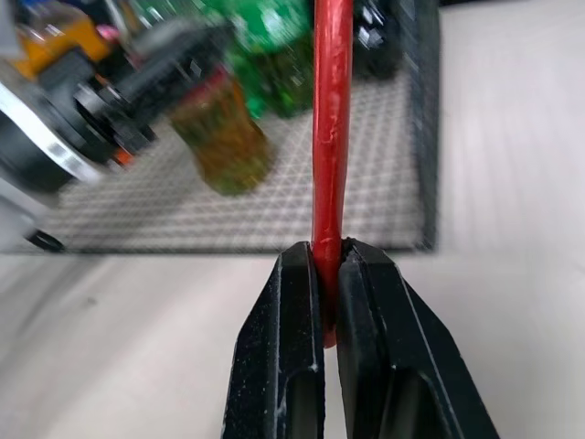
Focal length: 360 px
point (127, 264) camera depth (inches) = 9.7
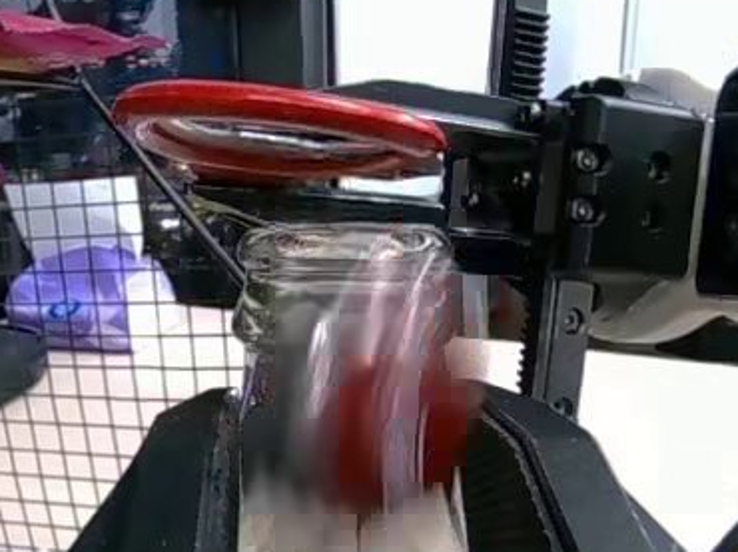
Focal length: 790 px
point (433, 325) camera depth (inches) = 3.3
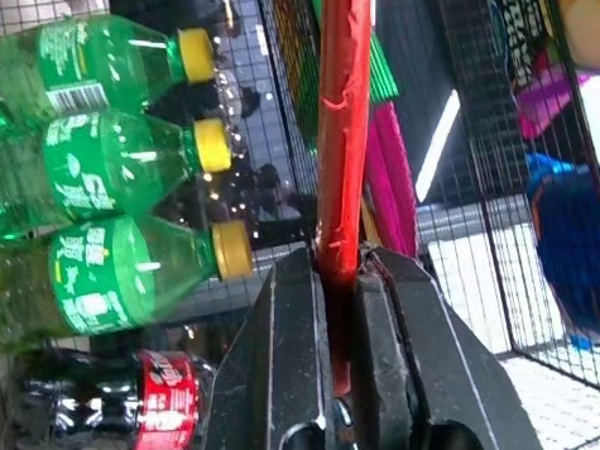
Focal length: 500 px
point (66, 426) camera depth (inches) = 10.4
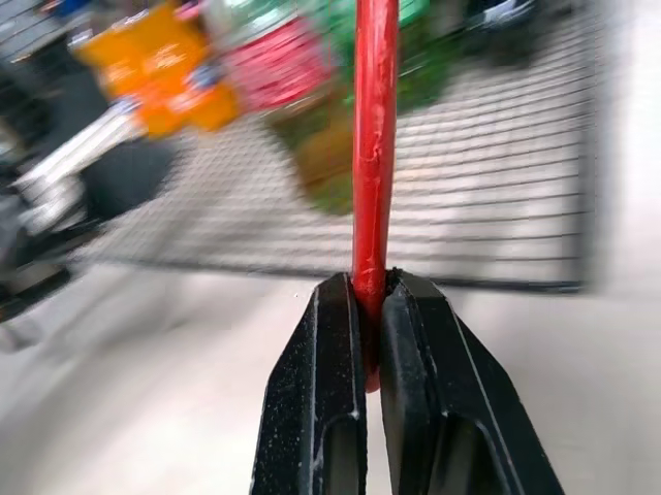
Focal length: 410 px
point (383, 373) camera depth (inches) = 3.0
